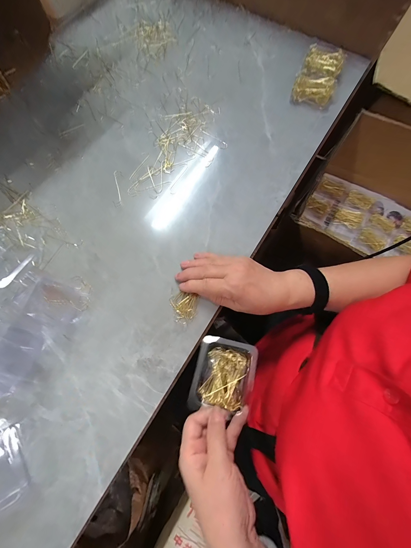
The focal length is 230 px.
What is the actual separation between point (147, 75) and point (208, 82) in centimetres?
12.0

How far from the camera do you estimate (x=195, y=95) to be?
17.53 inches

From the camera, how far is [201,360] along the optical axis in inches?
12.78

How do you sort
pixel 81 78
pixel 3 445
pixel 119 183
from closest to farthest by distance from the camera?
pixel 3 445, pixel 119 183, pixel 81 78

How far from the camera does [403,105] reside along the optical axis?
49.6cm

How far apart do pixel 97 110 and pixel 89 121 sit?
29 millimetres

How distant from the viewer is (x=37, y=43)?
482 mm

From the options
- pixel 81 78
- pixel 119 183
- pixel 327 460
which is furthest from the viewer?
pixel 81 78

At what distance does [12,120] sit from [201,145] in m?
0.353

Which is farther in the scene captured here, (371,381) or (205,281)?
(205,281)

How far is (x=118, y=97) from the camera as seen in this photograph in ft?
1.443

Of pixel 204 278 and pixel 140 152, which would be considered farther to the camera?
pixel 140 152

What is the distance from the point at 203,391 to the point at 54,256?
0.949 ft

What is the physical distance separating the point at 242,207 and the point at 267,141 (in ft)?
0.457

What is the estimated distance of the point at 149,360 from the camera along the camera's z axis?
0.310 m

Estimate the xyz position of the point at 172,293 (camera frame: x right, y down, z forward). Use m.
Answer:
(-0.047, 0.028, 0.331)

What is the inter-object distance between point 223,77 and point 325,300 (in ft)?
1.543

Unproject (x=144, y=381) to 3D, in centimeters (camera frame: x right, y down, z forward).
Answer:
(-8.0, 14.1, 30.3)

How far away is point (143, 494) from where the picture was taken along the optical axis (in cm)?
52.2

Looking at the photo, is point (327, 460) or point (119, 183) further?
point (119, 183)

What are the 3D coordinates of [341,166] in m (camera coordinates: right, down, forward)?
(0.369, -0.291, 0.630)

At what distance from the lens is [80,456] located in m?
0.283

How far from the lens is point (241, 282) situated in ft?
0.951
